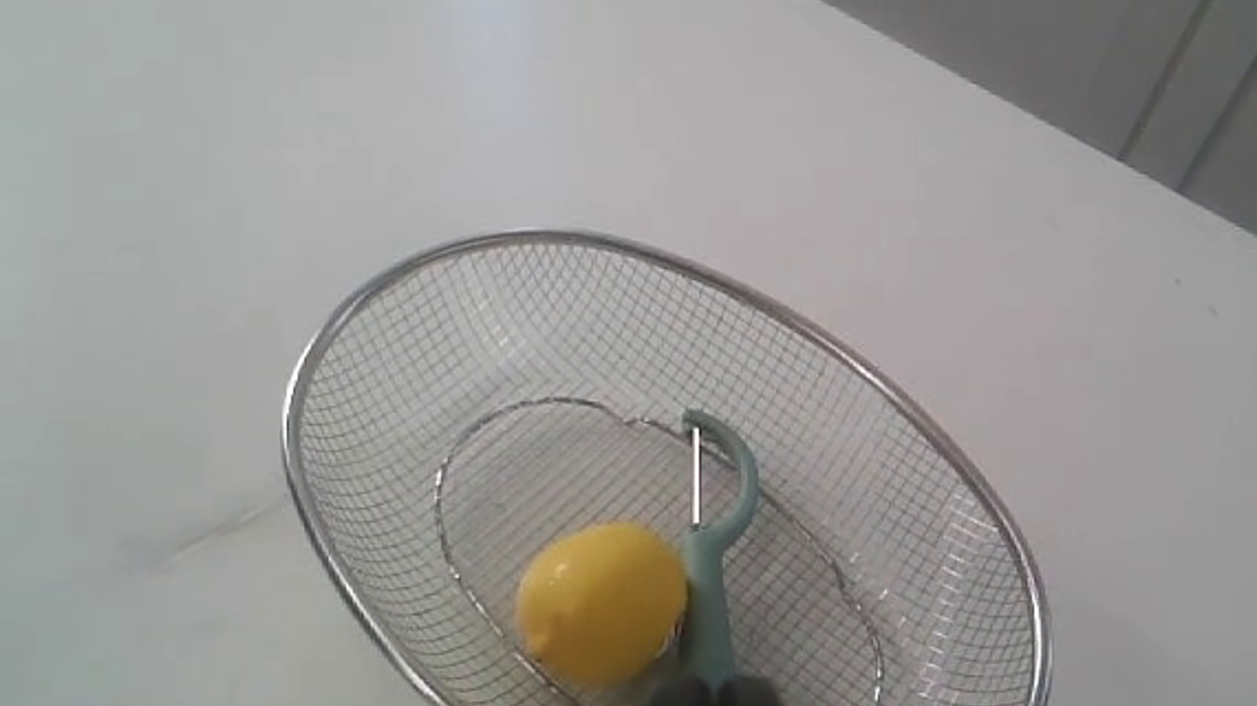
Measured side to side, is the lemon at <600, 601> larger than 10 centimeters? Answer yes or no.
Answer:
no
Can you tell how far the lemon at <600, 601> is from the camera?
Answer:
38.8 centimeters
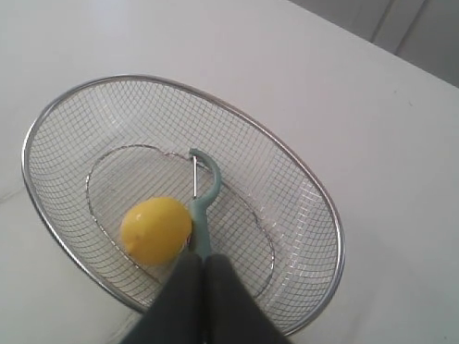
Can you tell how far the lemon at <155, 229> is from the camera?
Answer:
38.9 centimeters
